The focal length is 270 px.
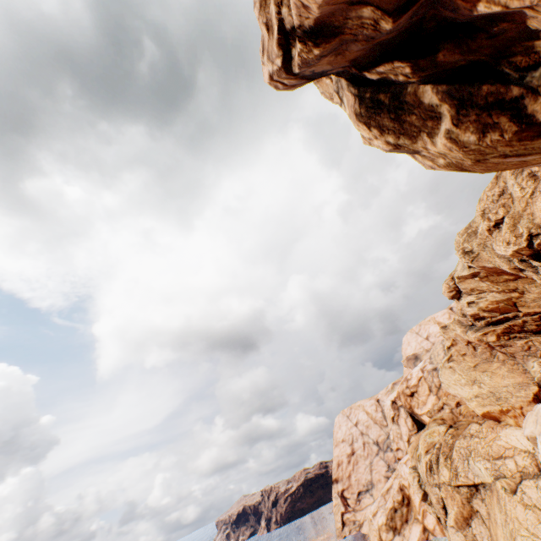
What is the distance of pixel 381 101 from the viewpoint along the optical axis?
24.7ft

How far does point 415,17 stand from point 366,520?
3851 inches

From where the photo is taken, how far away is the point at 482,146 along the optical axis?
234 inches

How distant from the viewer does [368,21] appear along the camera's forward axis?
4.71 meters

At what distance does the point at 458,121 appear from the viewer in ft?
20.2

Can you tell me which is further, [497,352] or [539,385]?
[497,352]

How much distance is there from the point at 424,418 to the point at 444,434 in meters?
15.2

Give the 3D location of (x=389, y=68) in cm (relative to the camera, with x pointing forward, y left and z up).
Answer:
(597, -262, 447)

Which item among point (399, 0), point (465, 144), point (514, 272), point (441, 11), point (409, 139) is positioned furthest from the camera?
point (514, 272)

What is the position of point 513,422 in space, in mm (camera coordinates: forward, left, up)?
(40219, -36134, -22560)

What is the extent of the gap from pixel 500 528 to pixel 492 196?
42.2 metres

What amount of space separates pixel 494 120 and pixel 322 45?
3.92 meters

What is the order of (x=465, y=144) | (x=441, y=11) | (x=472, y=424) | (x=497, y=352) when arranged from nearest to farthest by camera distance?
1. (x=441, y=11)
2. (x=465, y=144)
3. (x=497, y=352)
4. (x=472, y=424)

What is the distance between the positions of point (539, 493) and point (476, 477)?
27.7 ft

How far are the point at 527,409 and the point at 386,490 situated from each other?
143 feet

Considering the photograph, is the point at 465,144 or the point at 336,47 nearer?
the point at 336,47

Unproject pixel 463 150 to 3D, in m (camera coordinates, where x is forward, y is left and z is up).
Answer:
(6.23, -4.45, 2.76)

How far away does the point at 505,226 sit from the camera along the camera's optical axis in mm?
20406

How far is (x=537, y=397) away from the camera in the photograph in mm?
35188

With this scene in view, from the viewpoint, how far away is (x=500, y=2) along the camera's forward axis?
3658 mm

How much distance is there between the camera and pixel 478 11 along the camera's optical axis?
3939mm

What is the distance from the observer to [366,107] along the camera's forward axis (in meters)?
7.88

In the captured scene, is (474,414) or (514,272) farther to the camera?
(474,414)
